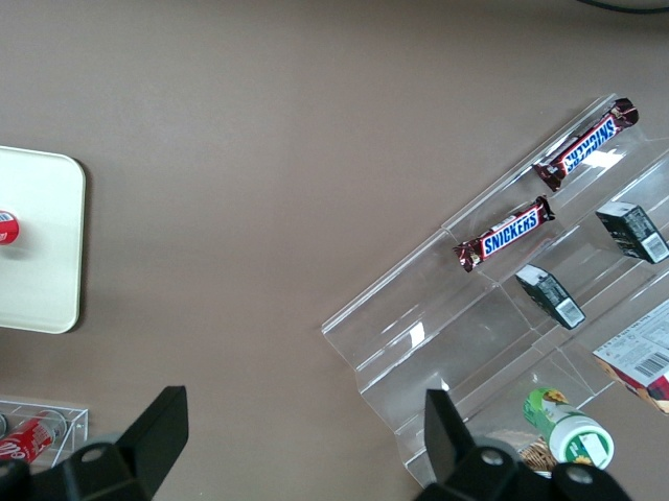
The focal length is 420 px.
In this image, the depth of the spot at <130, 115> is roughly 581 mm.
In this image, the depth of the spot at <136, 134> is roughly 584 mm.
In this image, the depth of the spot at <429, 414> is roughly 131 mm.
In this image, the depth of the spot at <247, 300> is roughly 613 mm.
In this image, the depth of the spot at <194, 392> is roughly 633 mm.
